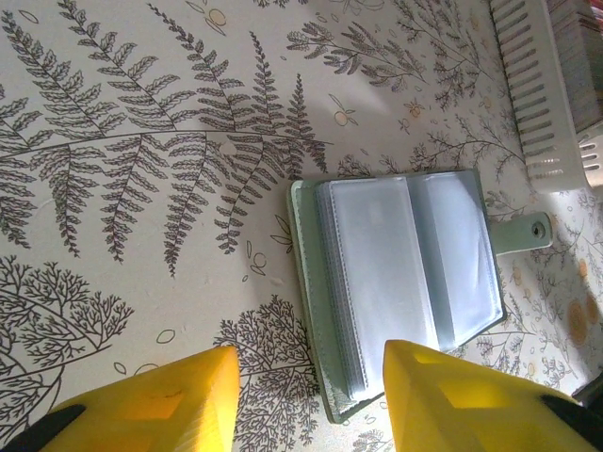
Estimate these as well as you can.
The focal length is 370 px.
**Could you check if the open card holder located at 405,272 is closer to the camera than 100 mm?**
no

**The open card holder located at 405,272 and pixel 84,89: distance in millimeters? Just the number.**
154

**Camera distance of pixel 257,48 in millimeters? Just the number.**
165

